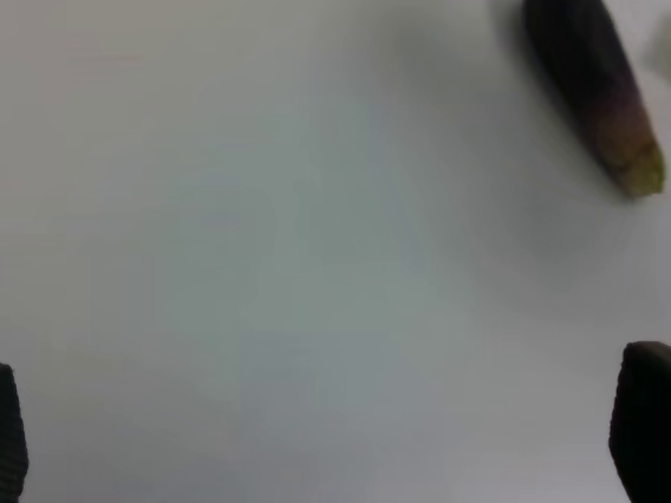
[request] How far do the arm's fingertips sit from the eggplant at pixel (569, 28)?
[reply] about 37.3 centimetres
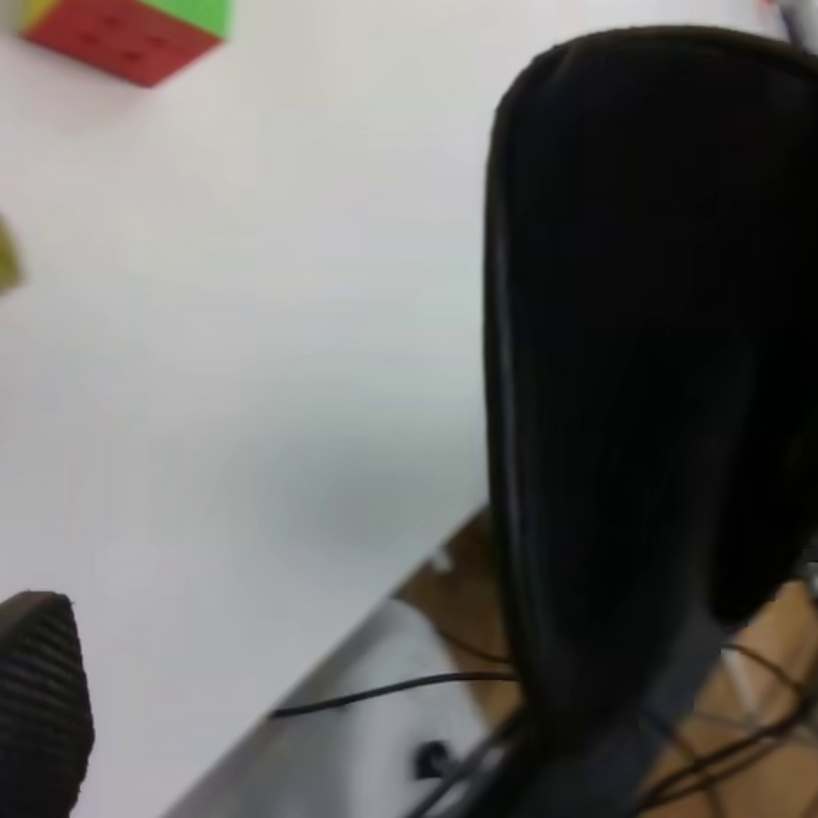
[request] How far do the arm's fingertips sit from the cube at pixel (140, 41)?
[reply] about 32.7 centimetres
